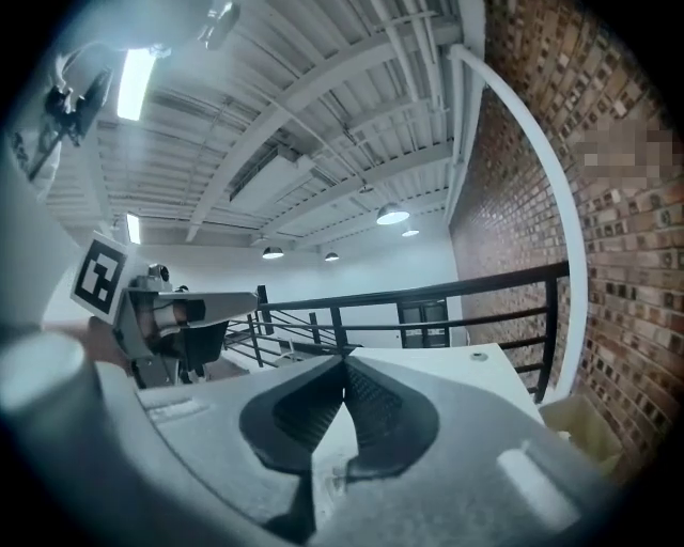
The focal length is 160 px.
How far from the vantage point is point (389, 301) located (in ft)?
3.295

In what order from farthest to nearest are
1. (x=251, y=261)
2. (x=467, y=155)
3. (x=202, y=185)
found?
(x=251, y=261)
(x=202, y=185)
(x=467, y=155)

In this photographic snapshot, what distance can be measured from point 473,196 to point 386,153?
1543 millimetres

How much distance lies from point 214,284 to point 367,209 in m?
4.800

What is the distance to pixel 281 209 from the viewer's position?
11.901ft

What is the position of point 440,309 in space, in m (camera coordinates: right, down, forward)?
(3.901, 1.364, 5.874)

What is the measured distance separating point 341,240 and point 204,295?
6652 millimetres

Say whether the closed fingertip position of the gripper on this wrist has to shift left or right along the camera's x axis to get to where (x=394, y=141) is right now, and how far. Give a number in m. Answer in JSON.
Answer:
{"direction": "right", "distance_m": 0.783}

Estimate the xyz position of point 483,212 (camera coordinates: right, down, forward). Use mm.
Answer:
(1924, -873, 1734)

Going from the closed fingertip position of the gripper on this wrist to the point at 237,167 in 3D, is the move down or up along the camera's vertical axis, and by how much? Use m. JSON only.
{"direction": "up", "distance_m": 1.413}

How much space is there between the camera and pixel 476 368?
1.246 ft

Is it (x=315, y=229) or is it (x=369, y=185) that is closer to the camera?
(x=369, y=185)

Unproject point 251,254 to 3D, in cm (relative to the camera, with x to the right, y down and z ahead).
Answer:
(-295.4, -66.2, 477.6)

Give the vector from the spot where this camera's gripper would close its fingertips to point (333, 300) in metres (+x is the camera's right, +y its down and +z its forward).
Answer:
(-0.068, 0.143, 1.125)

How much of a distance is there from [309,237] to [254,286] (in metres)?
2.594

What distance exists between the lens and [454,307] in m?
5.342

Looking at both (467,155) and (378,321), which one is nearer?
(467,155)

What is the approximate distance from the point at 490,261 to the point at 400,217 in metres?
1.517

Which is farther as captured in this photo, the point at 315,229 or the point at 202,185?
the point at 315,229

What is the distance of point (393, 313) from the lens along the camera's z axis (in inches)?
246.79

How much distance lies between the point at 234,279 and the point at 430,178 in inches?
226.99

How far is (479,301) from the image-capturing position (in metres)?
2.724

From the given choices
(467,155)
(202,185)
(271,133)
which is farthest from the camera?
(202,185)

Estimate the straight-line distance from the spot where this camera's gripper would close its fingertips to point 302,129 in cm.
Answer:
239.5

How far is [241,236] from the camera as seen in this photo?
4.469 metres

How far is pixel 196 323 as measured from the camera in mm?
121

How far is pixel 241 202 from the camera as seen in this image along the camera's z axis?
2.343 metres
